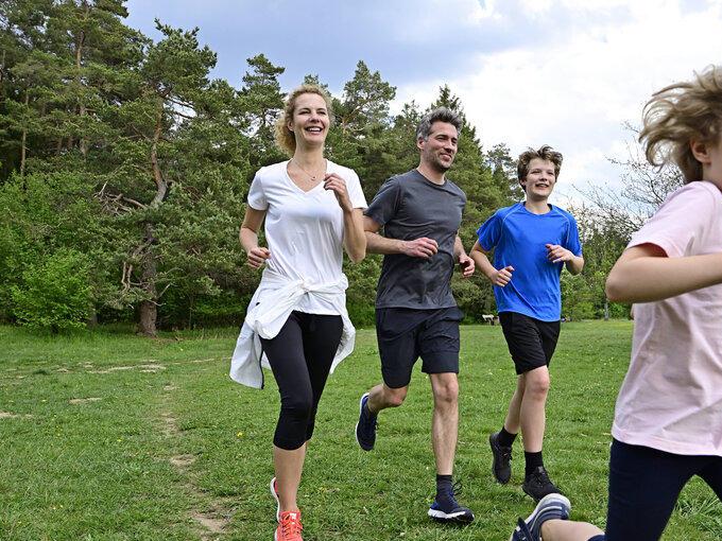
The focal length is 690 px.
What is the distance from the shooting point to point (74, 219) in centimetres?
2564

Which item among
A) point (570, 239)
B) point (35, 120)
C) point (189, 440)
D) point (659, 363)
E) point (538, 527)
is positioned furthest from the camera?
point (35, 120)

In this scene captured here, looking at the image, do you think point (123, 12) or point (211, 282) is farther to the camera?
point (123, 12)

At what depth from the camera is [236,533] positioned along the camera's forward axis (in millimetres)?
3998

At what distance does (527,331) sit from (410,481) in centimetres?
143

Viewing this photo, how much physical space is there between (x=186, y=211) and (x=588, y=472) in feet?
69.0

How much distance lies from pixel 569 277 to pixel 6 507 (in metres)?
45.4

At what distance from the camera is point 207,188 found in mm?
25143

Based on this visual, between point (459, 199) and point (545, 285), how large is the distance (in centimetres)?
85

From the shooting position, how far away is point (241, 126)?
2664 cm

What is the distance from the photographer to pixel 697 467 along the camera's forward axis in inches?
76.4

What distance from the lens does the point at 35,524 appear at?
164 inches

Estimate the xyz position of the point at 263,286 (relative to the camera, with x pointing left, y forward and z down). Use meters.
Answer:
(0.55, 4.01, 0.09)

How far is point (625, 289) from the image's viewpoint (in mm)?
1742

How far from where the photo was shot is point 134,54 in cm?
2583

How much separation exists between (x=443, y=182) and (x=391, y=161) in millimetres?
32406

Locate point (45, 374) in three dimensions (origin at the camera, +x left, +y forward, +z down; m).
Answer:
(6.01, 13.77, 2.00)

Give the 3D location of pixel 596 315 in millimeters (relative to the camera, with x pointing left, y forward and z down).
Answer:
(-20344, 57987, 3908)

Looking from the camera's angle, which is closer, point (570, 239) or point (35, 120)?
point (570, 239)

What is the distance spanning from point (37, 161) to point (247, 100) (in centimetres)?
1308

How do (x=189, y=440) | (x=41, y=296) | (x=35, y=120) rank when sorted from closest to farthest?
1. (x=189, y=440)
2. (x=41, y=296)
3. (x=35, y=120)

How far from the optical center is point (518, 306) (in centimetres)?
463
